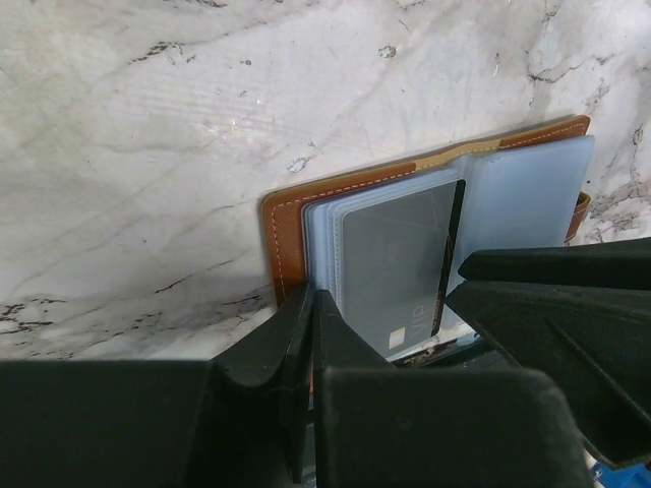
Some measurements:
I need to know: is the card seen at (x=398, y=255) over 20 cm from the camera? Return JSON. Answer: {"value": false}
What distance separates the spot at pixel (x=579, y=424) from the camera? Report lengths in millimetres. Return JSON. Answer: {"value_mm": 143}
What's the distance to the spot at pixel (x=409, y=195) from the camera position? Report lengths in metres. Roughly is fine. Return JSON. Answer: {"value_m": 0.15}
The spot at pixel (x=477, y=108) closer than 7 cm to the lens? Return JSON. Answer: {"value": false}
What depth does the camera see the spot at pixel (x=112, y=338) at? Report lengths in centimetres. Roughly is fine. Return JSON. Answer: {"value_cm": 13}
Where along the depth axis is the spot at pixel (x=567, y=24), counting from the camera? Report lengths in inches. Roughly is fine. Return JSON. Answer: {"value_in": 6}
